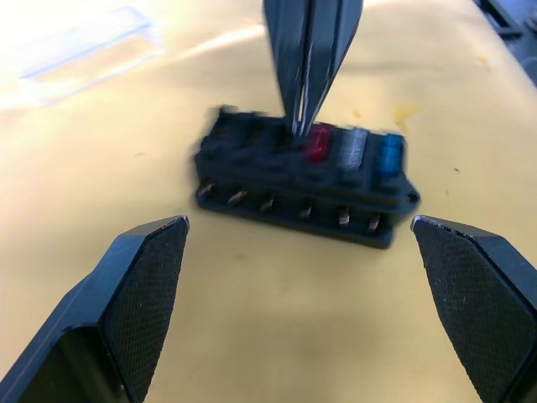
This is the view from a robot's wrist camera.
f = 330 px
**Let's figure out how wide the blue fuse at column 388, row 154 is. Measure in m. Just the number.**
0.011

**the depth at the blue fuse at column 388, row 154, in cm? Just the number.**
14.3

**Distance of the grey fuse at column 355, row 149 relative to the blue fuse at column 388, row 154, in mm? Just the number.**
14

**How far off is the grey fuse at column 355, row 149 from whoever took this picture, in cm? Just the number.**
14.7

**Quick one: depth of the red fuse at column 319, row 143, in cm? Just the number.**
14.9

